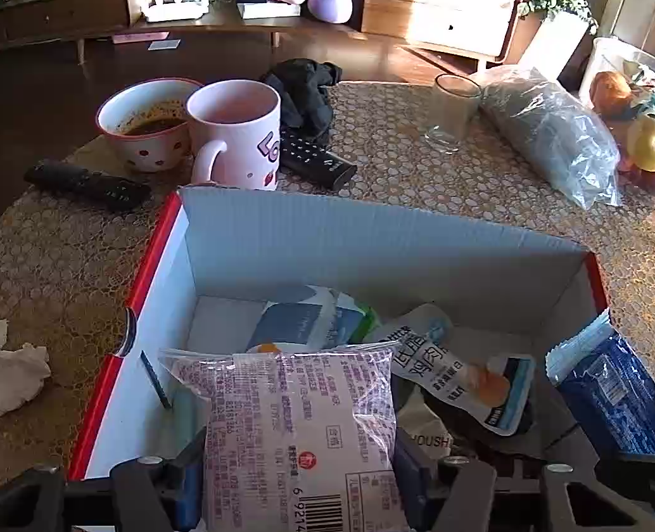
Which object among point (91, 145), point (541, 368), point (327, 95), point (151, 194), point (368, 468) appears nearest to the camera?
point (368, 468)

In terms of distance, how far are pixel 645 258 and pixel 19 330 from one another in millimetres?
632

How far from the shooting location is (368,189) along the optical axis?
0.465m

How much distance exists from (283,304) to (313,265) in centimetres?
3.6

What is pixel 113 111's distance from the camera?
446 millimetres

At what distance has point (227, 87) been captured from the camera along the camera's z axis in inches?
16.18

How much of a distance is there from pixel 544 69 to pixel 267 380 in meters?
1.830

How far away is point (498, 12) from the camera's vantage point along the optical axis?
139.7 centimetres

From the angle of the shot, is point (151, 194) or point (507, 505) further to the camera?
point (151, 194)

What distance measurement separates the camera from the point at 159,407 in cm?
28.0

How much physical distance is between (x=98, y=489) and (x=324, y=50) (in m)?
1.883

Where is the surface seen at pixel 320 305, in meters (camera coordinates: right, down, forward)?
(-0.005, 0.026, 0.306)

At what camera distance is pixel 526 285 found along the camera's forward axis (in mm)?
317

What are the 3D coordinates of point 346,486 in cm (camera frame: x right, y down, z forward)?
(0.5, 5.4, 10.8)

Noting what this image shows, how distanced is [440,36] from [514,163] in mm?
1214

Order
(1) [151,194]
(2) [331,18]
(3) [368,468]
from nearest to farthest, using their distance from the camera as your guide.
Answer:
(3) [368,468] → (1) [151,194] → (2) [331,18]

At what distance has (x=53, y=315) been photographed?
341mm

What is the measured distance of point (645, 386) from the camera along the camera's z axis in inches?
6.19

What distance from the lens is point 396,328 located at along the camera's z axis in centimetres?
31.8

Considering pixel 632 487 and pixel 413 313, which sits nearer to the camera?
pixel 632 487

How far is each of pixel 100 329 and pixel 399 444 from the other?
294 millimetres

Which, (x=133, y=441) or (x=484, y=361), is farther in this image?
(x=484, y=361)

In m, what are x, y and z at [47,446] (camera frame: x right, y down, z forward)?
(-0.195, 0.122, 0.271)
